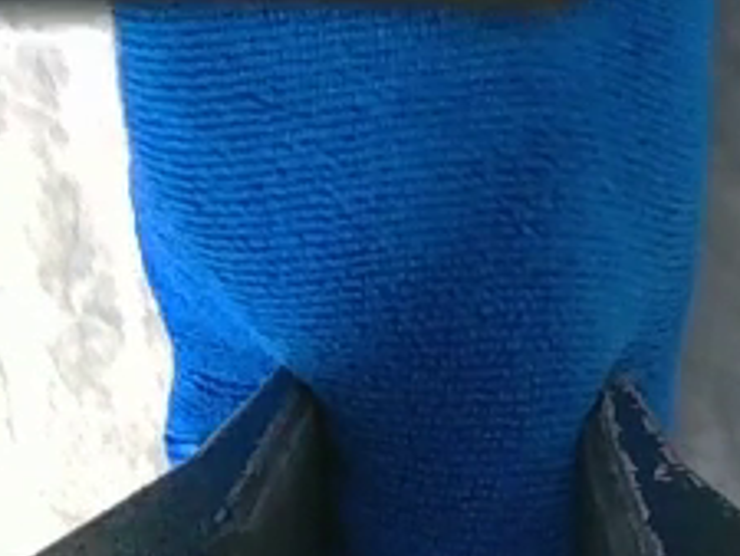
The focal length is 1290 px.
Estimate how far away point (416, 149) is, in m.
0.12
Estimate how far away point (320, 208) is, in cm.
12.0
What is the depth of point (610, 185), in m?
0.12
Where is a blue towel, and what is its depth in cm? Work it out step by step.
Position in the image: (416, 208)
Endpoints: (129, 123), (700, 160)
Size in the image = sqrt((700 - 129)^2 + (160 - 123)^2) = 572 px
Real size ≈ 5.8 cm
Distance = focal length * real size / size in the image = 1290 * 5.8 / 572 = 13.1 cm
